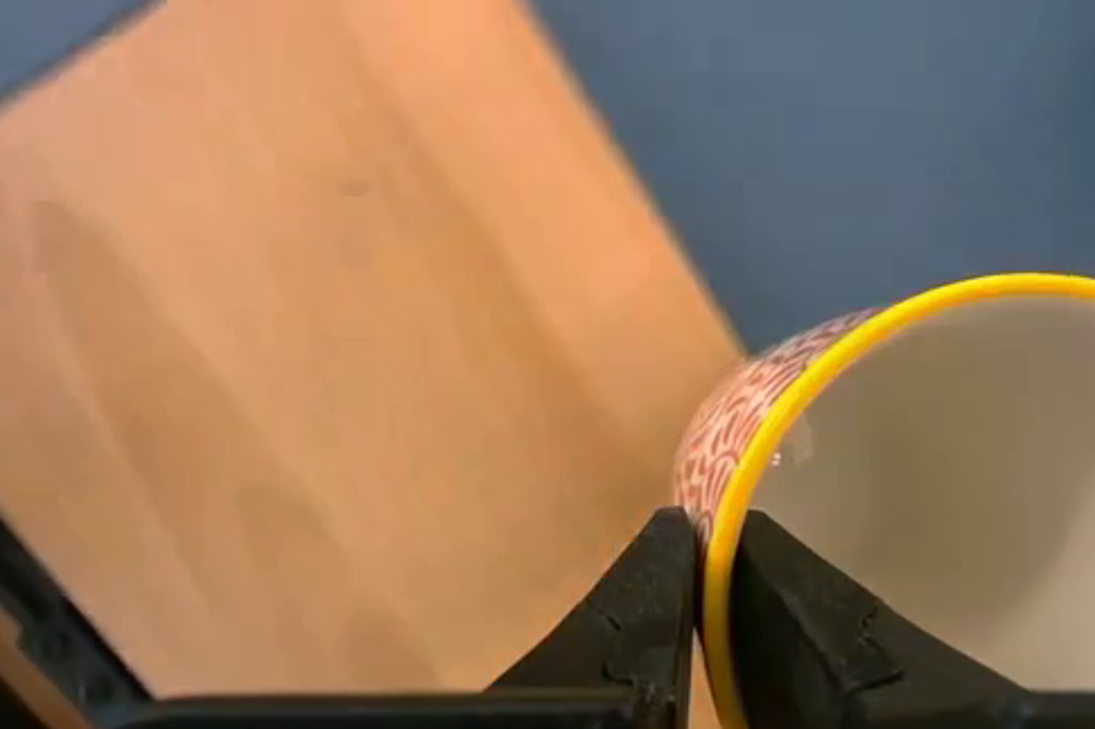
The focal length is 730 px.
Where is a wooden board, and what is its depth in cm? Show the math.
Location: (301, 359)
Edge pixels: (23, 537), (616, 148)
Apparent size = sqrt((616 - 23)**2 + (537 - 148)**2) = 709 px
Physical size ~ 19.8 cm
Distance = focal length * physical size / apparent size = 730 * 19.8 / 709 = 20.4 cm
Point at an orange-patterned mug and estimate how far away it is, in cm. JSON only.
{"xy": [999, 520], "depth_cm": 14.6}
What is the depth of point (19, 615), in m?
0.232
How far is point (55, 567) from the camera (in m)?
0.204
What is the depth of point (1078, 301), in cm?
10.6
